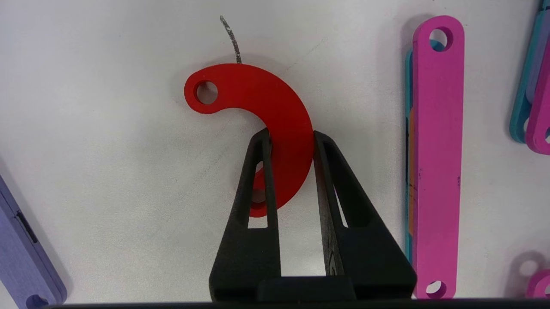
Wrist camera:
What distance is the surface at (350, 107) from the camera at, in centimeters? about 11.3 centimeters
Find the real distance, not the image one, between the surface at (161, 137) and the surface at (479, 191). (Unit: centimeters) about 14.1 centimeters
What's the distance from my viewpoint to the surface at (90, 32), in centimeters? about 10.6 centimeters
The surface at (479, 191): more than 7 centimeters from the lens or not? yes
